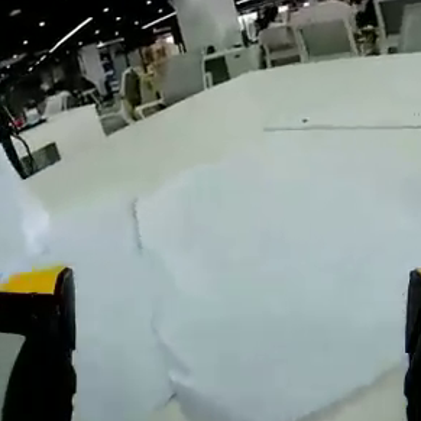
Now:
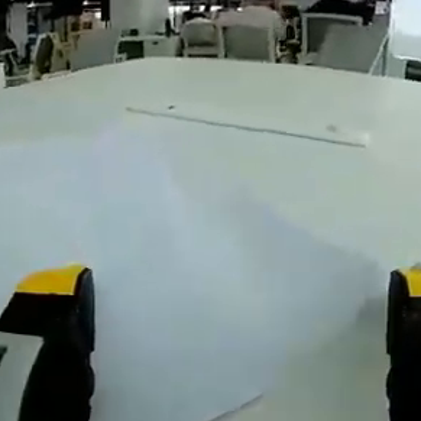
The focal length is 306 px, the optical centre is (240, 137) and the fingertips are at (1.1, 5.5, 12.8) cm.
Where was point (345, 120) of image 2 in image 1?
out of view
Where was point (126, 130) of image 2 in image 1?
[268, 148]
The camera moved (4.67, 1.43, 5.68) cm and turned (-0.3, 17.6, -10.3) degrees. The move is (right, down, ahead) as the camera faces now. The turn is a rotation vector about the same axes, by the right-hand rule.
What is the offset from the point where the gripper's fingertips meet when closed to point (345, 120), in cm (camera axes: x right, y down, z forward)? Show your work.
Match in image 1: out of view, so can't triangulate
Estimated depth ~ 35.8 cm
Right of the camera ~ 12.8 cm
Down from the camera ~ -2.0 cm
Offset = (right, down, depth) - fingertips = (12.8, -2.0, 35.8) - (1.1, 5.5, 12.8) = (11.7, -7.5, 23.0) cm
Between the fingers? no
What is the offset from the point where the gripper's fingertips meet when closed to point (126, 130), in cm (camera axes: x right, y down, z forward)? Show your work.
Match in image 1: (268, 148)
Lens distortion: too large to triangulate
Estimated depth ~ 30.4 cm
Right of the camera ~ -11.9 cm
Down from the camera ~ -0.6 cm
Offset = (right, down, depth) - fingertips = (-11.9, -0.6, 30.4) - (1.1, 5.5, 12.8) = (-13.0, -6.1, 17.6) cm
Between the fingers? no
